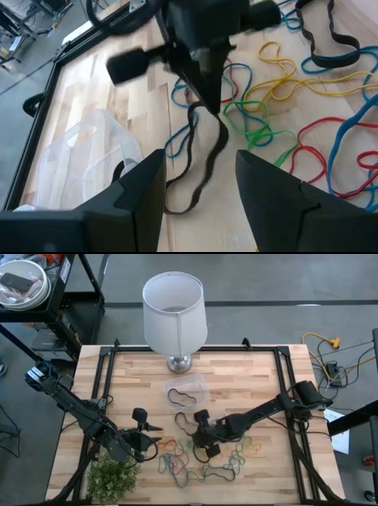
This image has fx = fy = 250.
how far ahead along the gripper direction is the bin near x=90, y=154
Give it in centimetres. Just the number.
30.4
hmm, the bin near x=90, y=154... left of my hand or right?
left
